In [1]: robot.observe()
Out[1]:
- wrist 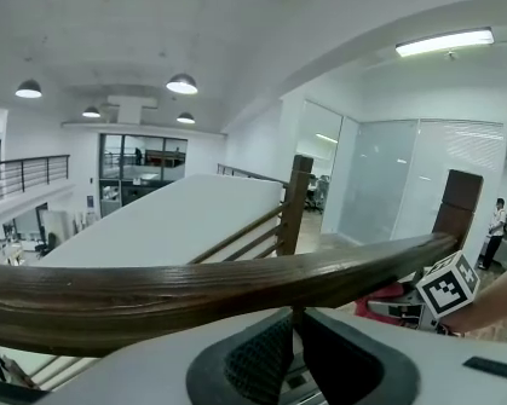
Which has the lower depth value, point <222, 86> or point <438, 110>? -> Point <438, 110>
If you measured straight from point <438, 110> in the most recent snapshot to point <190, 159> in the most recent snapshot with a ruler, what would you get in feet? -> 25.7 feet
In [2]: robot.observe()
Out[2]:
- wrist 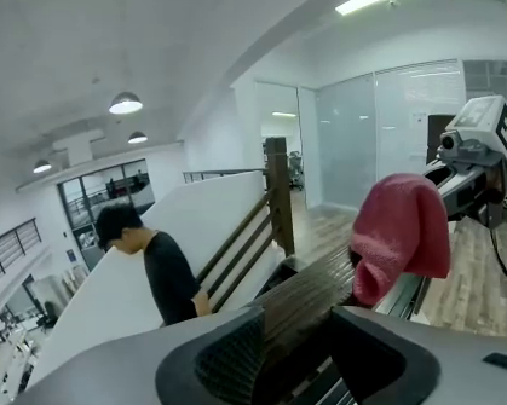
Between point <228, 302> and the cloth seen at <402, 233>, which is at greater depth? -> Point <228, 302>
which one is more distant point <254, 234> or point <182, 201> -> Point <254, 234>
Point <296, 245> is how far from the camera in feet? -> 7.5 feet
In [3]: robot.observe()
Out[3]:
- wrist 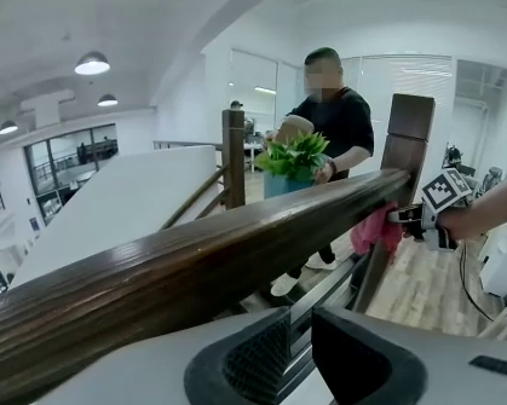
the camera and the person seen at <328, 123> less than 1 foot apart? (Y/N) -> N
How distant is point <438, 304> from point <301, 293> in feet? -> 4.0 feet
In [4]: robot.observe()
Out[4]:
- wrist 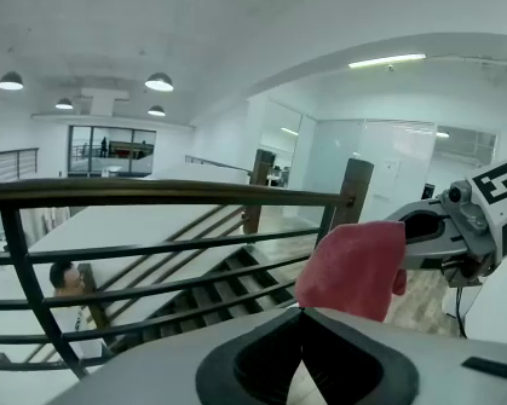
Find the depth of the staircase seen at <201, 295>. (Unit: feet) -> 7.0 feet
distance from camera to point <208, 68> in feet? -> 14.6 feet
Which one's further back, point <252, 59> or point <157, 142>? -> Point <157, 142>
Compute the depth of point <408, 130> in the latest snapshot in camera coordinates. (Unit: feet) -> 7.4 feet
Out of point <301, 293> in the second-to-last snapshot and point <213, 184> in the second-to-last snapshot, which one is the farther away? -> Point <213, 184> in the second-to-last snapshot
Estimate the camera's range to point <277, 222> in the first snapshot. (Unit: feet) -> 6.5 feet
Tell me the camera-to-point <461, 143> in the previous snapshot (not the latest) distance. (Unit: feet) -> 8.9 feet
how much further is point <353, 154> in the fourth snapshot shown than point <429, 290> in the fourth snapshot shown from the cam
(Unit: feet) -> 5.2 feet
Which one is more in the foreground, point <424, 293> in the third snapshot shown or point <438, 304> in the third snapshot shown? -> Point <438, 304> in the third snapshot shown
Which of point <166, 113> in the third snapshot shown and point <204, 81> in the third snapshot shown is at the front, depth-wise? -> Point <204, 81> in the third snapshot shown
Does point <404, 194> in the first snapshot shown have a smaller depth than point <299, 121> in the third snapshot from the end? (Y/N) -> Y
